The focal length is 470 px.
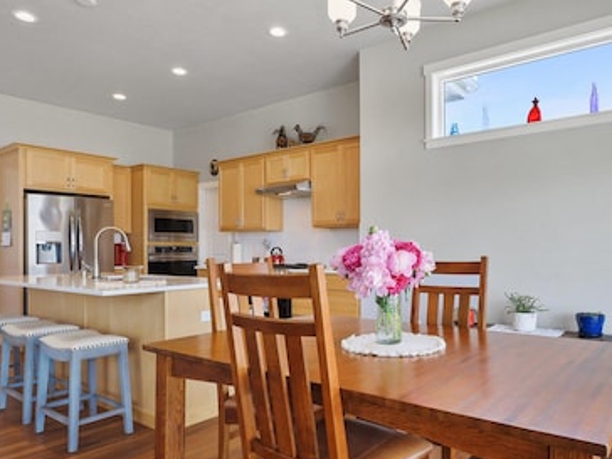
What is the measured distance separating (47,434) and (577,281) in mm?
3463

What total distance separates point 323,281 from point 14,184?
220 inches

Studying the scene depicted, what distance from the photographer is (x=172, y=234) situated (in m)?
6.67

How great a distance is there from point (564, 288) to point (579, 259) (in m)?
0.22

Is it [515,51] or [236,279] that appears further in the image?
[515,51]

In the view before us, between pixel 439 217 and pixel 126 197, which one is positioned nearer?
pixel 439 217

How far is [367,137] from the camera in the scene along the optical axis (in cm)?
424

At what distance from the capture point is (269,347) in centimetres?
124

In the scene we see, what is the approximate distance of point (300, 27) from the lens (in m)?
3.99

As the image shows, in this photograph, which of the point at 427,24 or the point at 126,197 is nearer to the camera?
the point at 427,24

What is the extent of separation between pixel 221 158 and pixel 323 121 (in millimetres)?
1908

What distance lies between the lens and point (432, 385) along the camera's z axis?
1.18 meters

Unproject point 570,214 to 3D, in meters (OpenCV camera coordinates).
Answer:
(1.82, -0.11, 3.01)

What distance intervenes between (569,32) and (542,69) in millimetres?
300

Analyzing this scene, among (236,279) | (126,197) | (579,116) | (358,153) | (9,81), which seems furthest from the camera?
(126,197)

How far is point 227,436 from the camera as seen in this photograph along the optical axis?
2178mm

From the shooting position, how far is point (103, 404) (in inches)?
130

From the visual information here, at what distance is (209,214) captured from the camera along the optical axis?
23.2 feet

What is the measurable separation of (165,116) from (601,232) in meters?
5.71

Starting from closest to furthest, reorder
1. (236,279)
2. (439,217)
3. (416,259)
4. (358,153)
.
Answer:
1. (236,279)
2. (416,259)
3. (439,217)
4. (358,153)

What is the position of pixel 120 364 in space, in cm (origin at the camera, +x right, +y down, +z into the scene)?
(-107, 80, 293)

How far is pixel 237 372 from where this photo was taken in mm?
1350

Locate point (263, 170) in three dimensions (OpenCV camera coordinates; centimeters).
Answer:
(-45, -67, 556)
